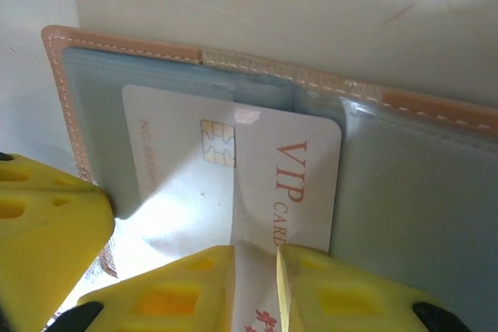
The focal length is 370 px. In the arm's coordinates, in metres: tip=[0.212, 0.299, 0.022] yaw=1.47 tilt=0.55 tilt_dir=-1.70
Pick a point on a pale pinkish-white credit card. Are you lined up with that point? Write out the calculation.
Pale pinkish-white credit card: pixel (237, 174)
Spot straight below the gripper: (266, 253)
Offset right in the image ≈ -0.008 m
Offset up in the image ≈ 0.022 m
Image right, in the arm's axes = (cos(yaw), sin(yaw)) = (cos(1.47), sin(1.47)) = (0.101, 0.995)
Image up, in the arm's axes = (-sin(yaw), cos(yaw)) = (-0.995, 0.101)
Move = offset right × image right + offset up × image up = -0.008 × (0.101, 0.995) + 0.022 × (-0.995, 0.101) = (-0.023, -0.006) m
New position = tip + move = (0.212, 0.299) + (-0.023, -0.006) = (0.189, 0.293) m
Distance to move = √((-0.023)² + (-0.006)²) = 0.024 m
Lined up (within 0.02 m)? 0.024 ≥ 0.02, so no
